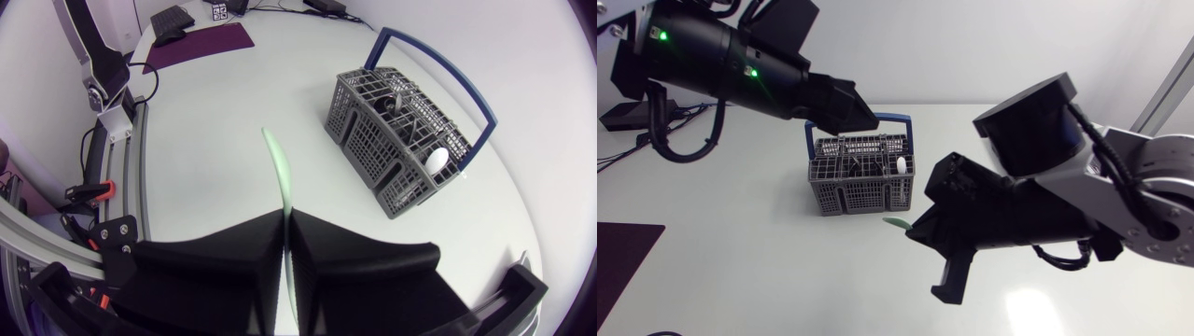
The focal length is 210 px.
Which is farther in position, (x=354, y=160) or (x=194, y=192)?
(x=354, y=160)

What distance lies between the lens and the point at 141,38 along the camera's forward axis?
62.6 centimetres

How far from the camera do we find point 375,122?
0.889 ft

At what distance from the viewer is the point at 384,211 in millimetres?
308

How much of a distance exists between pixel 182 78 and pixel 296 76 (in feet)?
0.94

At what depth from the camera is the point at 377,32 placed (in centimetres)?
77.0

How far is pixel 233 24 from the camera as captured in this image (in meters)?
0.67

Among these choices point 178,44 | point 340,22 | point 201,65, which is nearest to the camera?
point 201,65

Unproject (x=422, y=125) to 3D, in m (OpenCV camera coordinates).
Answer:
(0.187, -0.045, 0.257)

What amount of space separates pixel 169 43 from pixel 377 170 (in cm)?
74.6

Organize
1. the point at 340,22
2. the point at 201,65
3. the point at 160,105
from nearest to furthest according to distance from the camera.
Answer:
the point at 160,105
the point at 201,65
the point at 340,22

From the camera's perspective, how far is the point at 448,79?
55.1 centimetres

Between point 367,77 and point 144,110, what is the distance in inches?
17.12

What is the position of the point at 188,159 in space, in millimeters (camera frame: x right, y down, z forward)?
(-171, 3, 331)

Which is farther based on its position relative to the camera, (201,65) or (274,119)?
(201,65)

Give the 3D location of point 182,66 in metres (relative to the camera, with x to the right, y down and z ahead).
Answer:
(-0.295, -0.248, 0.491)

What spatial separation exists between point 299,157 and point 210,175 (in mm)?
150

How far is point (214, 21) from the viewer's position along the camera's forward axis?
696 millimetres

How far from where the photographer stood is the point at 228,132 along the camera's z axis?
1.217ft

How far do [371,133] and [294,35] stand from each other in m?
0.53

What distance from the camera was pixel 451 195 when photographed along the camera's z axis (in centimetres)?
33.3

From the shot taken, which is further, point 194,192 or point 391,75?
point 391,75

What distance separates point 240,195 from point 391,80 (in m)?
0.31
